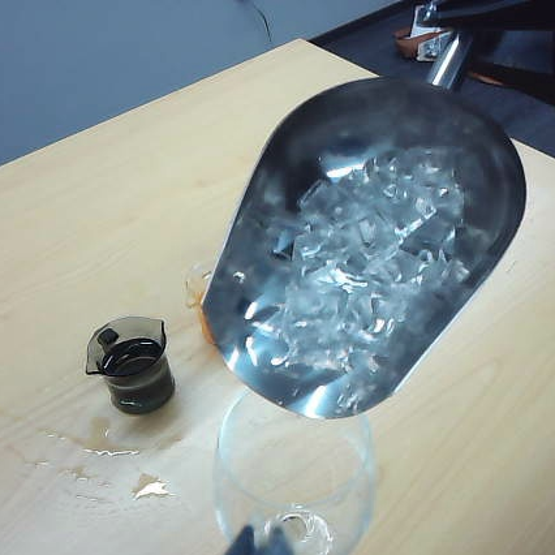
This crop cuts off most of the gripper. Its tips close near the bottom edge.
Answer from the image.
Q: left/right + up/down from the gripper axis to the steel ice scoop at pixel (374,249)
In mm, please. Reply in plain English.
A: In the tool frame, pointing the fingers straight at the steel ice scoop at pixel (374,249) calls for a shift of 33 millimeters to the right and 24 millimeters down.
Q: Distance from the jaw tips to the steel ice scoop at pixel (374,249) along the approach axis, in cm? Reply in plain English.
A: Along where the gripper points, the separation between its tips and the steel ice scoop at pixel (374,249) is 18.3 centimeters.
